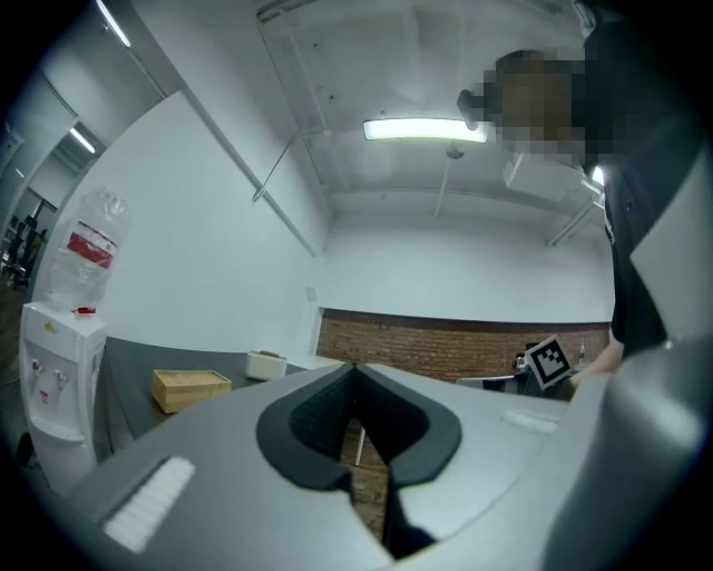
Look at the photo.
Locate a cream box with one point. (264, 365)
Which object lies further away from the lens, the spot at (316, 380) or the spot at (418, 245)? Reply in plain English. That would be the spot at (418, 245).
